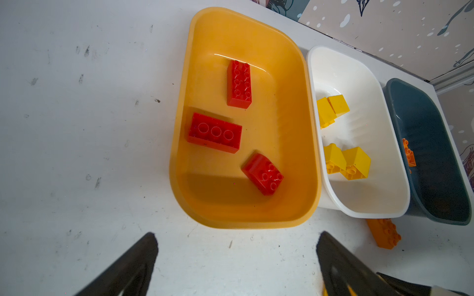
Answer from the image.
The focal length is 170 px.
Prompt: If an object at the centre and the orange lego at pixel (382, 227) were listed from right to left, would the orange lego at pixel (382, 227) be listed before or after the centre object?
Response: Before

Prompt: Picture a shutter sliding down over the image from the top. Which gets covered first: the orange lego at pixel (382, 227) or the yellow brick at pixel (338, 103)?
Response: The yellow brick

